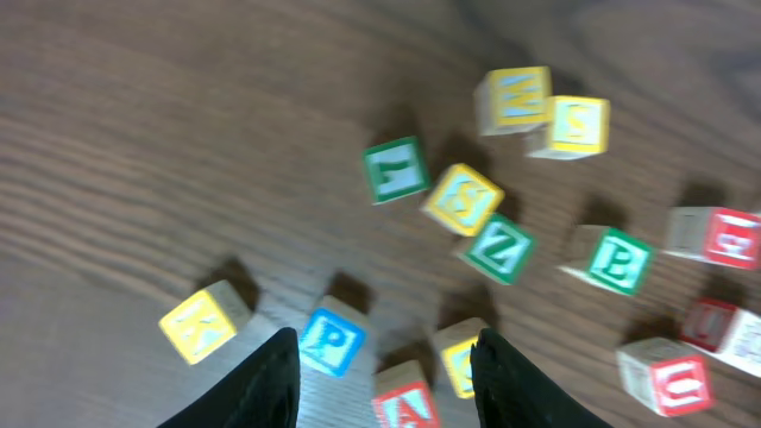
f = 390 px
1. In a frame centered on the blue-lettered cube located at <334, 334> with image x pointing right, is the x coordinate of the yellow block located at <519, 85> positive or negative?
positive
2. Scrolling through this picture from its lower end, which of the yellow block located at <519, 85> or the blue-lettered cube located at <334, 334> do you come across first?
the blue-lettered cube
3. Which direction in the camera image, left or right, would you advise sending the gripper so it ends up farther from the yellow block located at <519, 85>?
left
